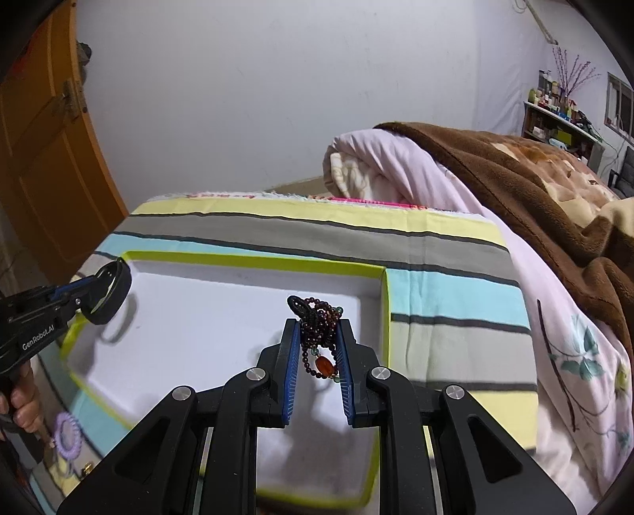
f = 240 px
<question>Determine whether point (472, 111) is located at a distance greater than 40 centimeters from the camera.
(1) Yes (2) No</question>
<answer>(1)</answer>
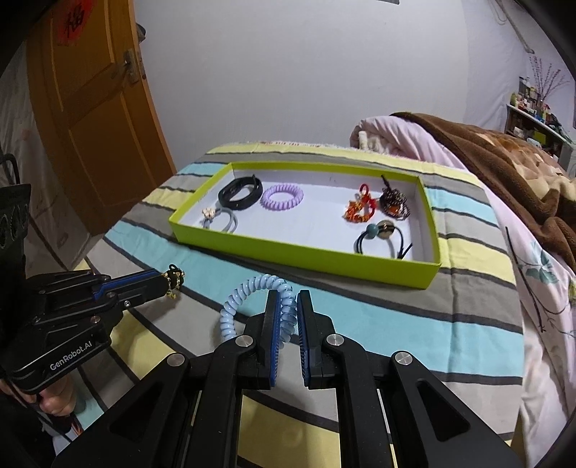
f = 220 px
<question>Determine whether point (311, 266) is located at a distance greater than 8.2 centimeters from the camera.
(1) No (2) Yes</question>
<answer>(2)</answer>
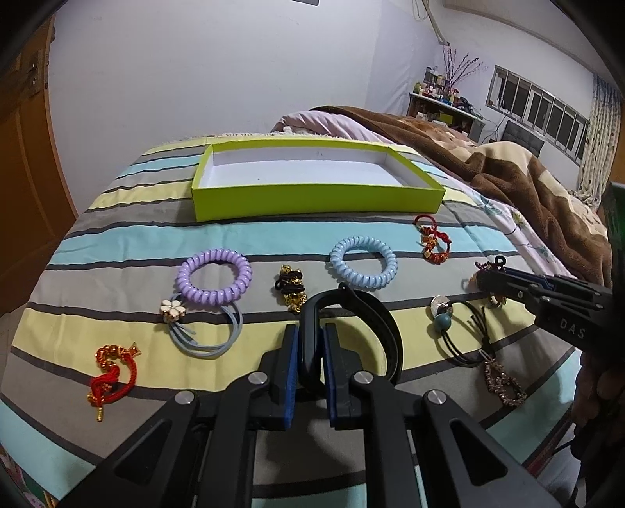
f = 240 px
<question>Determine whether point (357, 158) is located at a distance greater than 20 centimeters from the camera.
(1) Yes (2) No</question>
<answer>(1)</answer>
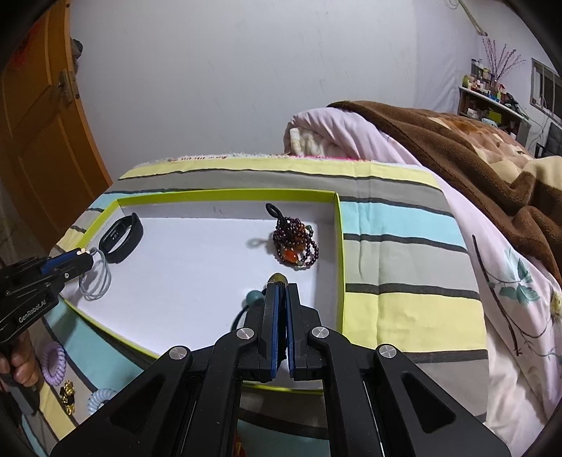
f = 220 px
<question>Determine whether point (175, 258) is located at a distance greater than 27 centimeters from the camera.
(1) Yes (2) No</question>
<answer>(2)</answer>
